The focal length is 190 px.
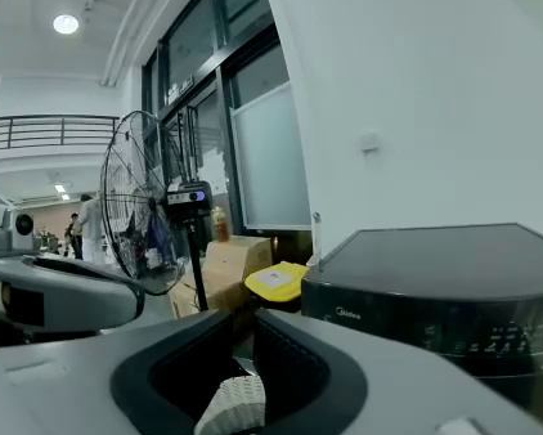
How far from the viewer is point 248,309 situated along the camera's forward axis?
1.31 meters

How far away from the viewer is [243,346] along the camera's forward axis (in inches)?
47.31

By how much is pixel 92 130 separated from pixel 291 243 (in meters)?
4.96

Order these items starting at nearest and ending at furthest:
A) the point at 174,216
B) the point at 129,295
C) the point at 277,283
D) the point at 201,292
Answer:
the point at 129,295, the point at 174,216, the point at 201,292, the point at 277,283

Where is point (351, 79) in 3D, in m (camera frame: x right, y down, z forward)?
(0.441, -0.721, 0.883)

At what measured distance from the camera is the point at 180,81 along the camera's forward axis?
249.5cm

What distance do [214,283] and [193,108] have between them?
2223mm

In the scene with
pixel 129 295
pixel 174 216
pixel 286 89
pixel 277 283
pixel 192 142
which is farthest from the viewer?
pixel 192 142

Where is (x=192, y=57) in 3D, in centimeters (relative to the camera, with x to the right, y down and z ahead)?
(-110.1, -239.3, 225.5)

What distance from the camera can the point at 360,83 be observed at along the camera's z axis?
86.3cm

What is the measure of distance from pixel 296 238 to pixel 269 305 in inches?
37.24

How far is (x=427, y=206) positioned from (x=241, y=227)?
1.55 metres

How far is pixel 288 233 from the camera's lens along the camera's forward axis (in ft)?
6.22

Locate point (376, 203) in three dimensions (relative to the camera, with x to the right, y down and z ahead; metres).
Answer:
(0.525, -0.067, 0.934)

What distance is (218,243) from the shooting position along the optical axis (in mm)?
1570

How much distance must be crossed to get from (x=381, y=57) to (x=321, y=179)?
2.373ft

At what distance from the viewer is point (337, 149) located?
101.0 cm

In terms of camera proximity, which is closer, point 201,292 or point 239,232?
point 201,292

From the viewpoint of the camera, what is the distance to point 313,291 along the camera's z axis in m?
0.37

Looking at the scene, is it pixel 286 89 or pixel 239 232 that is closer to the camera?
pixel 286 89

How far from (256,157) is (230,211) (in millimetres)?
609

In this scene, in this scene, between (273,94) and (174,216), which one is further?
(273,94)

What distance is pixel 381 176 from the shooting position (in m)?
0.90
